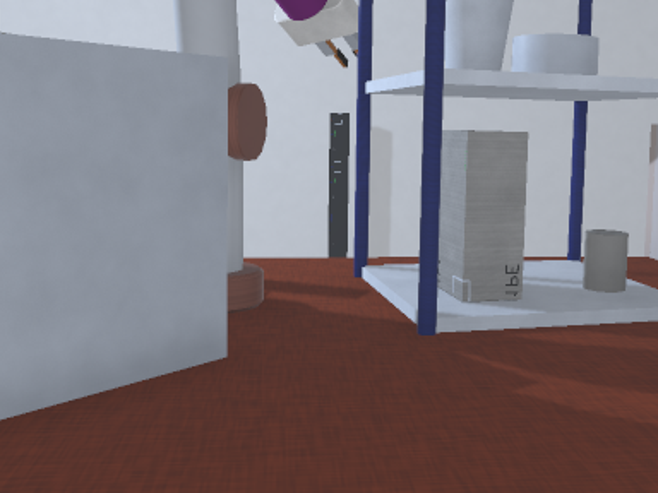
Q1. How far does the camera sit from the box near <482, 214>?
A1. About 72.0 cm.

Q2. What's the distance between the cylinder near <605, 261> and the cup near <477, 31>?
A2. About 26.6 cm.

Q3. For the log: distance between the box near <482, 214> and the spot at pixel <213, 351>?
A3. About 28.1 cm.

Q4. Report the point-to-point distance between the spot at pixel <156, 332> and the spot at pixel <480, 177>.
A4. About 32.6 cm.

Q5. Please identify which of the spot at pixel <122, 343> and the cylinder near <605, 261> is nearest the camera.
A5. The spot at pixel <122, 343>.

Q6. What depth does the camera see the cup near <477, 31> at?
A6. About 72.3 cm.

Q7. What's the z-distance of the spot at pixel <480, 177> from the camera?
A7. About 71.4 cm.

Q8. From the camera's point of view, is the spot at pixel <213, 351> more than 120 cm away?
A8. Nope.

